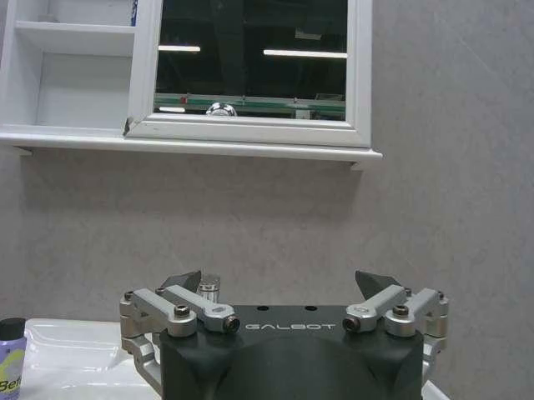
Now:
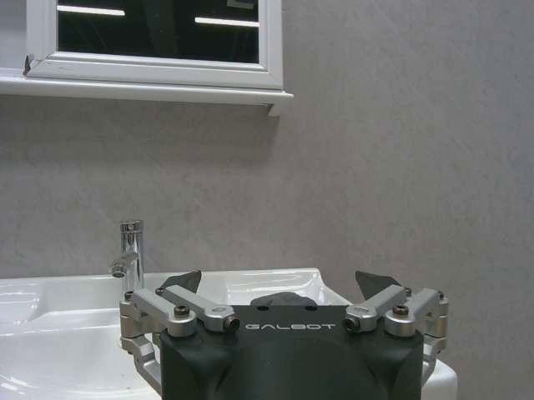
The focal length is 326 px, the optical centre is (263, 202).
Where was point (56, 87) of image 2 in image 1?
[149, 147]
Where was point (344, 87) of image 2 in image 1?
[434, 140]
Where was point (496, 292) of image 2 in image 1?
out of view
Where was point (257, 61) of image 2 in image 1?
[344, 119]
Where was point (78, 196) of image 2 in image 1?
[160, 245]
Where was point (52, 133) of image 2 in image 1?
[141, 184]
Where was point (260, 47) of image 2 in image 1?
[348, 106]
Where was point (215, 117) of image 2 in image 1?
[295, 170]
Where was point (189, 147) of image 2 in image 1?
[268, 200]
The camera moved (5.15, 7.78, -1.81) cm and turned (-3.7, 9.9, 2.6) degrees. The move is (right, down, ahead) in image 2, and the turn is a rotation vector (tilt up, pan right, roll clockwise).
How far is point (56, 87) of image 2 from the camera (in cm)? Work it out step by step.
In image 1: (149, 147)
Lens distortion: small
Corrected for the turn = (149, 147) rotated by (3.7, -9.9, -2.6) degrees = (76, 127)
Disparity in y = 127 - 87 = 40 px
Pixels from centre = 127 - 202 = -75 px
Depth = (focal length · move down - pixels from centre · move ahead) / disparity = (326 · 7.78 - (-75) · (-1.81)) / 40 = (2536.28 - 135.75) / 40 = 2400.53 / 40 = 60.0 cm
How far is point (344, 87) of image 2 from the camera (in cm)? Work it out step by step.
In image 1: (434, 140)
Lens distortion: small
Corrected for the turn = (434, 140) rotated by (3.7, -9.9, -2.6) degrees = (366, 117)
Disparity in y = 117 - 87 = 30 px
Pixels from centre = 117 - 202 = -85 px
Depth = (focal length · move down - pixels from centre · move ahead) / disparity = (326 · 7.78 - (-85) · (-1.81)) / 30 = (2536.28 - 153.85) / 30 = 2382.43 / 30 = 79.4 cm
